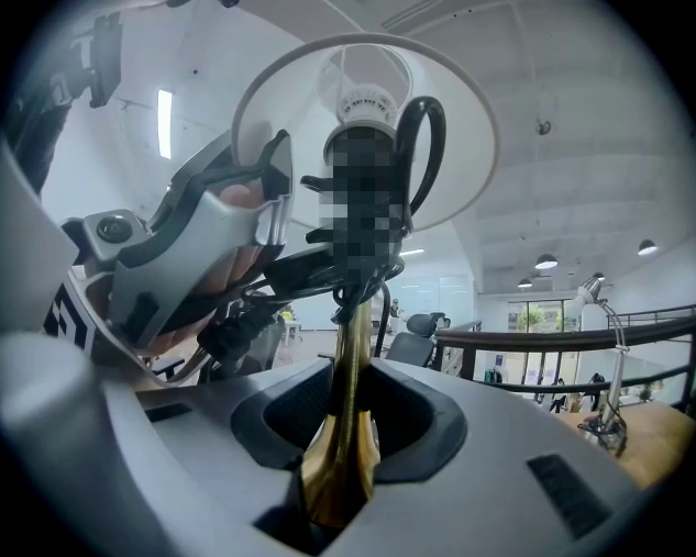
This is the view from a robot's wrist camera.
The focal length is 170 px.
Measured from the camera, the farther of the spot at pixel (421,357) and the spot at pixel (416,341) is the spot at pixel (416,341).
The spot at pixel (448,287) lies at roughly 4.80 metres from the camera.
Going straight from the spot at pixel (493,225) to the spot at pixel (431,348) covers 4.41 metres.
